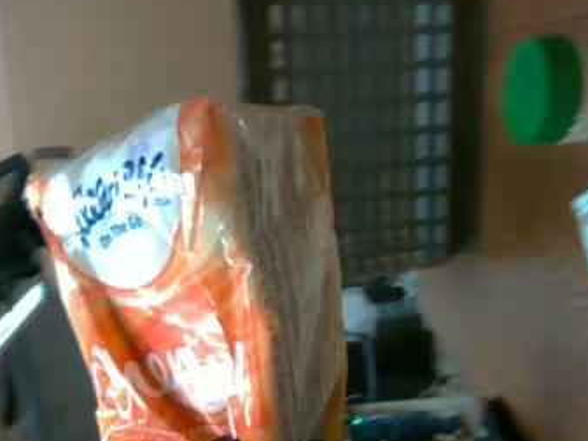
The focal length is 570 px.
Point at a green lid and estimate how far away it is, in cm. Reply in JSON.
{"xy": [543, 91], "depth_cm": 32.8}
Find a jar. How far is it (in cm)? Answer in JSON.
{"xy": [585, 83], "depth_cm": 32.0}
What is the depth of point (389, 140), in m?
0.646
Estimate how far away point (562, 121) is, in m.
0.332
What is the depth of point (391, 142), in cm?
64.7
